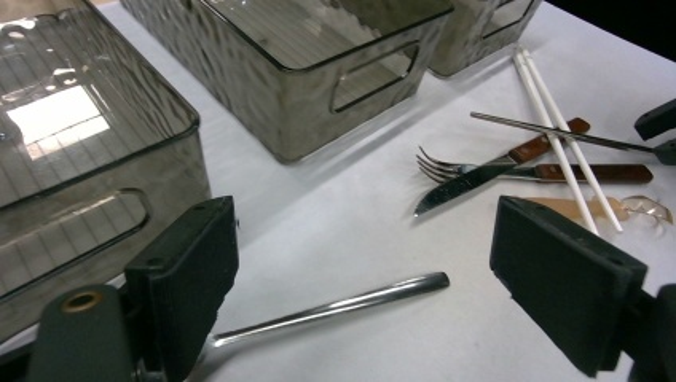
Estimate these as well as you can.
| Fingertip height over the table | 9.1 cm. |
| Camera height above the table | 18.5 cm. |
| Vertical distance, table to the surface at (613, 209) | 1.6 cm. |
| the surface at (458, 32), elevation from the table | 4.4 cm. |
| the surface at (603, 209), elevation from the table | 1.6 cm. |
